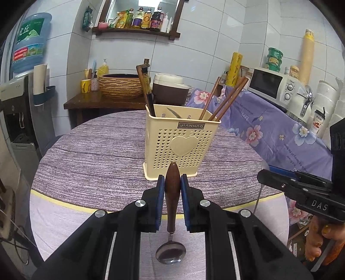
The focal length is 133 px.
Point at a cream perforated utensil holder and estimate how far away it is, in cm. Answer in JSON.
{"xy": [180, 142], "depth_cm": 25.0}
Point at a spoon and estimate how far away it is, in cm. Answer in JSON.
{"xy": [172, 194], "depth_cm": 11.3}
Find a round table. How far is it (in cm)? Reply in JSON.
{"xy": [97, 155], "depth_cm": 32.0}
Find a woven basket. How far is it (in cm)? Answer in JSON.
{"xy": [121, 85], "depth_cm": 69.2}
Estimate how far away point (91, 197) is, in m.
0.216
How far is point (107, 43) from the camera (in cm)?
79.4
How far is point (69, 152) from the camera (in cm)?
29.9
